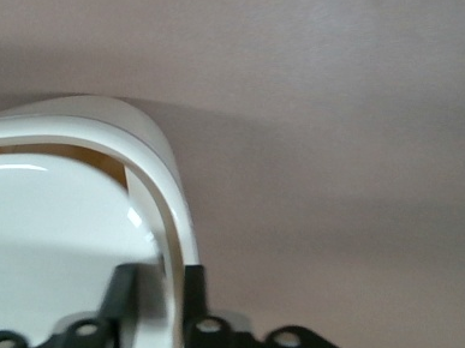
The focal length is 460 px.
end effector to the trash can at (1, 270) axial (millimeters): 11
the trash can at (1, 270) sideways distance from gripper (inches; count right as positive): -2
